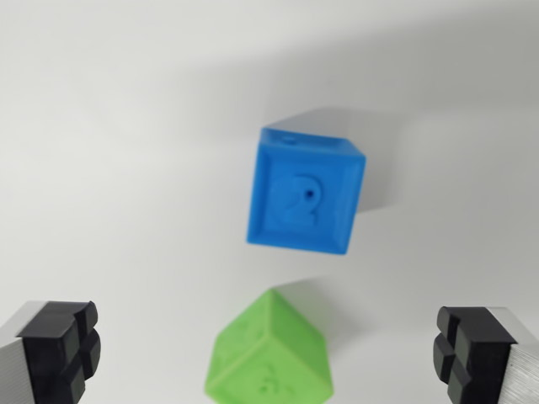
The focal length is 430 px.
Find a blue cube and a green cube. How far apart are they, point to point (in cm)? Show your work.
Blue cube: at (307, 174), depth ≈ 21.4 cm
Green cube: at (270, 353), depth ≈ 24.5 cm
Difference across the image ≈ 10.2 cm
Depth difference = 24.5 - 21.4 = 3.1 cm
Total distance = √(difference across the image² + depth difference²) = √(10.2² + 3.1²) = 10.7 cm
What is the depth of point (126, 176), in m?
0.267
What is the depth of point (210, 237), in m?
0.278
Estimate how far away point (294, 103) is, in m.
0.254
